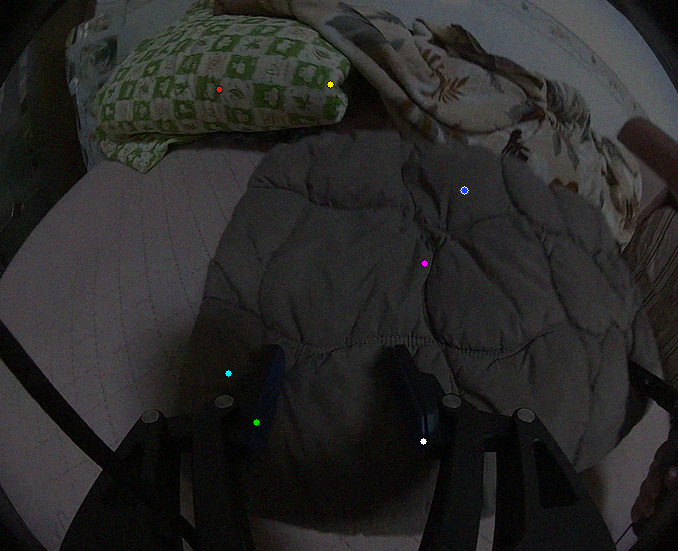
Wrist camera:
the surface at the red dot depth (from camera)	25.3 cm
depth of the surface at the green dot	6.9 cm
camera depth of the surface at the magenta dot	14.1 cm
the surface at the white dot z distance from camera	6.4 cm
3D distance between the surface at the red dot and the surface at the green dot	37.9 cm
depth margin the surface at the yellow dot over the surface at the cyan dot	13.7 cm
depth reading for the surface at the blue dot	16.7 cm
